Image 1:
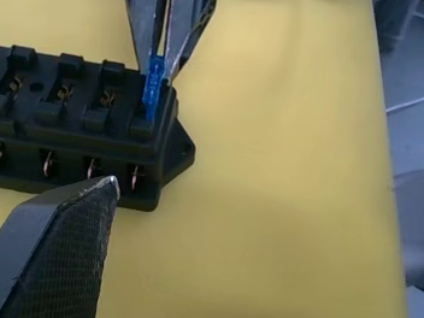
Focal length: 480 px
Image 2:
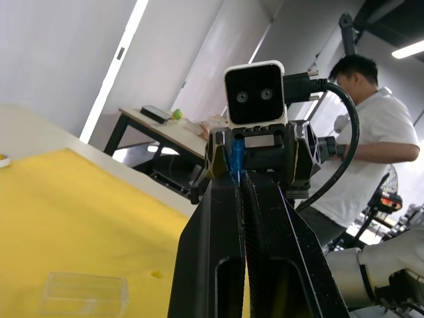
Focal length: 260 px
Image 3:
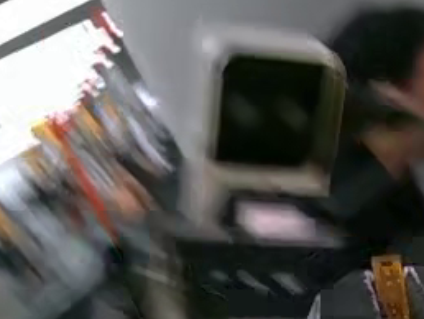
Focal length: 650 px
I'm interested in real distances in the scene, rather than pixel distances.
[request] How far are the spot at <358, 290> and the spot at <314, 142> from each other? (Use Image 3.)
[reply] 5.6 in
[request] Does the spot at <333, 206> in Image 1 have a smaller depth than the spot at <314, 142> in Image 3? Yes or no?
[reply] Yes
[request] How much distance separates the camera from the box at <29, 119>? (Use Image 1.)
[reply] 6.1 in
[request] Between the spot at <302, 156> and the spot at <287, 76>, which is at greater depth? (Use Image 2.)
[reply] The spot at <287, 76>
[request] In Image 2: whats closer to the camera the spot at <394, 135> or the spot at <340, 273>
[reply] The spot at <340, 273>
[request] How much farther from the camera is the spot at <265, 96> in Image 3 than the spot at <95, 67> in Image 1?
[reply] 2.1 in
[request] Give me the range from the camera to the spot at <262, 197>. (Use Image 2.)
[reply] 2.9 in
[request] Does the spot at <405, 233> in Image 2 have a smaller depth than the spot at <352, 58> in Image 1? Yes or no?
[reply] No
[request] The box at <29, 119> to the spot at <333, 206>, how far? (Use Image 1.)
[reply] 4.6 in
